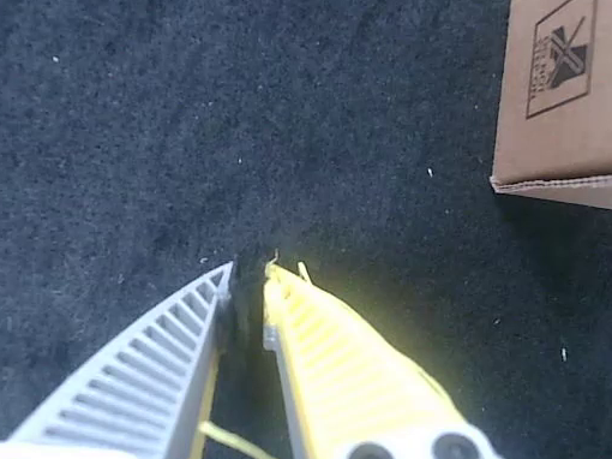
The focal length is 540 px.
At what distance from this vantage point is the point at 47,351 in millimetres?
131

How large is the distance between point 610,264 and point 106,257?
0.426 feet

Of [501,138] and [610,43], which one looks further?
[501,138]

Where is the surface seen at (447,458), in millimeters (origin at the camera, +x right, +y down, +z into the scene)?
(19, 30, 75)

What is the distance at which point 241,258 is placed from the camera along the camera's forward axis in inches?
5.37

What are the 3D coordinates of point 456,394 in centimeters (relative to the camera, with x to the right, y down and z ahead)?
(3.8, 4.2, 14.3)

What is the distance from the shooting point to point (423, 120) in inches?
5.60

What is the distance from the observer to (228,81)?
0.448 ft

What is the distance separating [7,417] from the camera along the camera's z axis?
13.0cm

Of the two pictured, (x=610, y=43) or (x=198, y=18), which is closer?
(x=610, y=43)

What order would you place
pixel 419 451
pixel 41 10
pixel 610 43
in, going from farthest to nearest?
1. pixel 41 10
2. pixel 610 43
3. pixel 419 451

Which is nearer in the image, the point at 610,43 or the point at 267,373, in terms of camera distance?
the point at 610,43

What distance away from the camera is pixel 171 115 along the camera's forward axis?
0.442ft

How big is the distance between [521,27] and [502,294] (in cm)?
6.8

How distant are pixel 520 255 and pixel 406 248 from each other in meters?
0.03

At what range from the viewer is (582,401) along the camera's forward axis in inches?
5.76

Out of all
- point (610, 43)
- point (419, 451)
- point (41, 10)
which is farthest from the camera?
point (41, 10)

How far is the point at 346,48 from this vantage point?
0.14 meters

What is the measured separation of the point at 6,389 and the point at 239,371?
0.178 feet

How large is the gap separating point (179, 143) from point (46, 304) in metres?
0.05

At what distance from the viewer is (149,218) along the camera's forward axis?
13.4 centimetres

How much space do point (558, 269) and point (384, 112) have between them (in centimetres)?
6.1

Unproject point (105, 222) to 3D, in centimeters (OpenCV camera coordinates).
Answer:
(-4.9, -0.2, 13.3)
